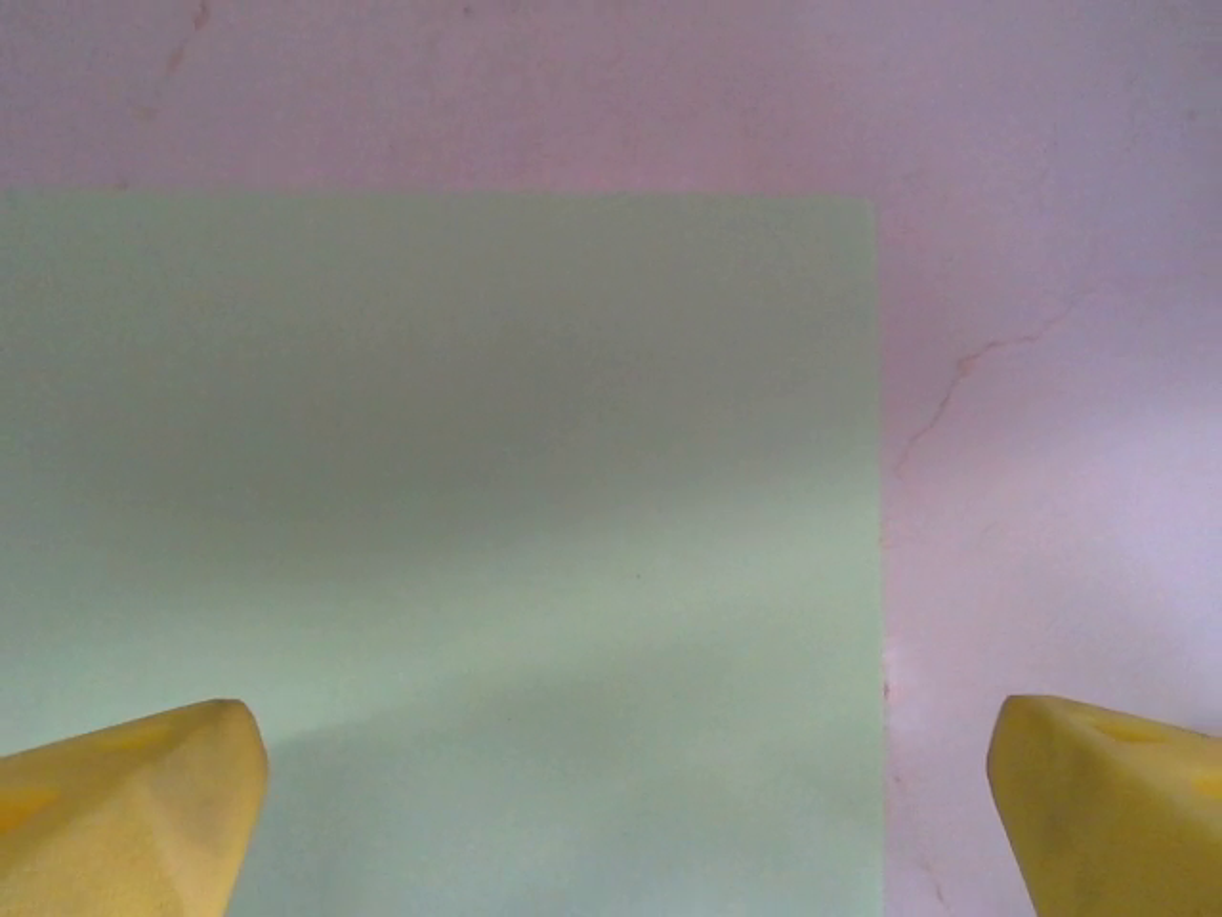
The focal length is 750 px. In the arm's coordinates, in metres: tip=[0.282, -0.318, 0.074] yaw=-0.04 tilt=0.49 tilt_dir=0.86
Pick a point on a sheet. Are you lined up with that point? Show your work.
Sheet: at (442, 537)
Going straight down, the gripper lands at: (533, 615)
Error right in the picture ≈ -0.017 m
Error up in the picture ≈ 0.016 m
Picture right, in the arm's axes = (cos(yaw), sin(yaw)) = (cos(-0.04), sin(-0.04)) = (0.999, -0.040)
Picture up, in the arm's axes = (-sin(yaw), cos(yaw)) = (0.040, 0.999)
Move = error right × picture right + error up × picture up = -0.017 × (0.999, -0.040) + 0.016 × (0.040, 0.999) = (-0.016, 0.017) m
Goal = tip + move = (0.282, -0.318) + (-0.016, 0.017) = (0.266, -0.301) m
Length of the move = √((-0.016)² + 0.017²) = 0.023 m
Lined up (within 0.02 m)? 0.023 ≥ 0.02, so no
